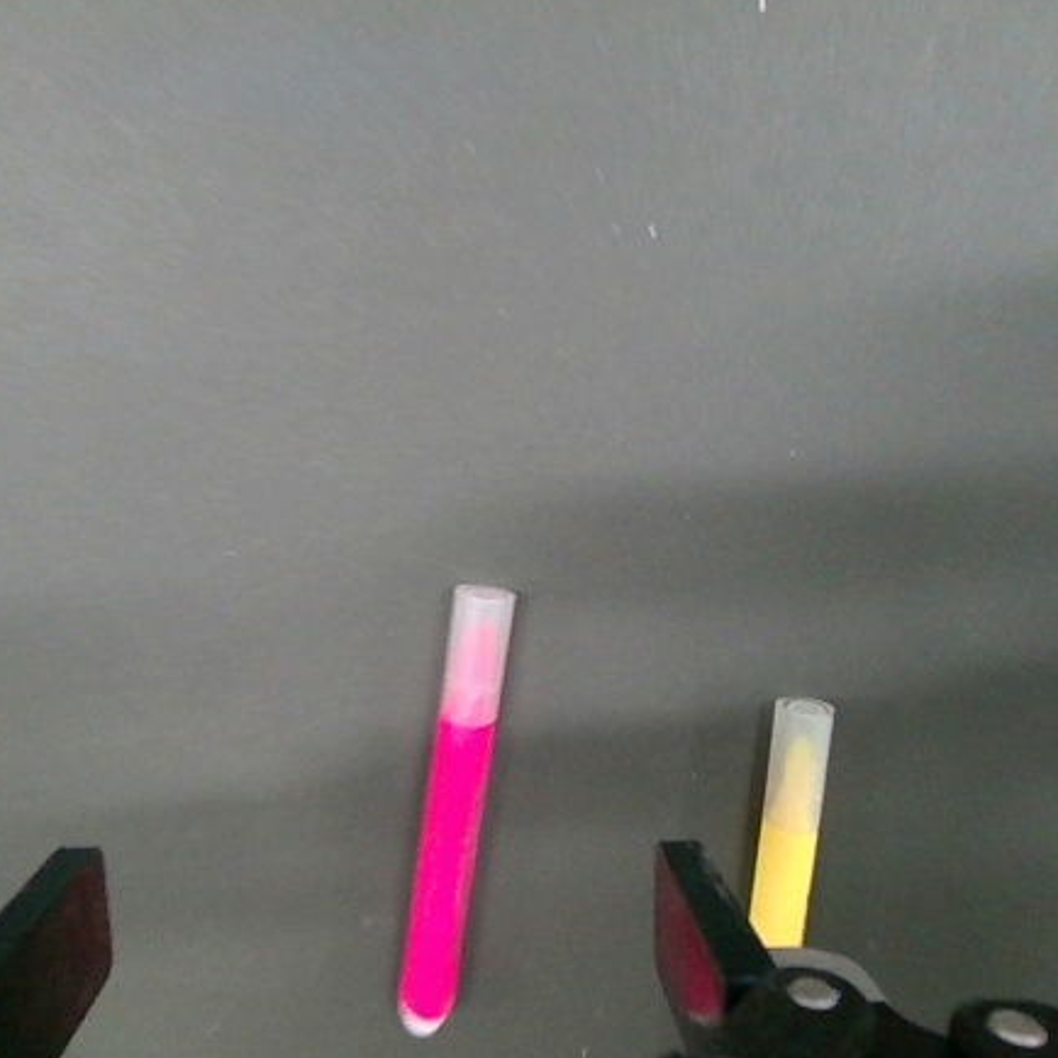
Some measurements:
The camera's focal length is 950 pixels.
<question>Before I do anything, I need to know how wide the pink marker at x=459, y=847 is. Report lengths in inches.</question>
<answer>0.7 in</answer>
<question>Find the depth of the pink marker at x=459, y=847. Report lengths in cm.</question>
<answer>26.5 cm</answer>
